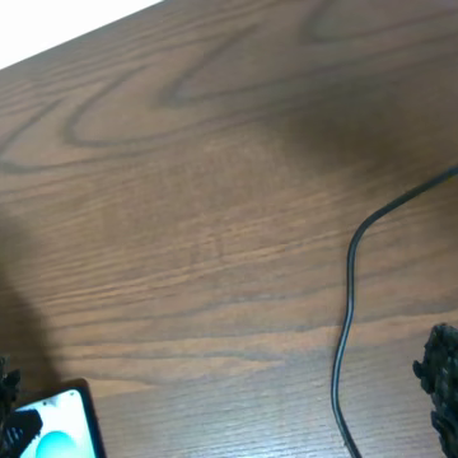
Operator: How far left or right, up or down, and forward or back must the fingertips move to reach the phone at pixel (52, 426) (cm)?
Robot: 12.4 cm to the left, 22.2 cm down, 16.9 cm forward.
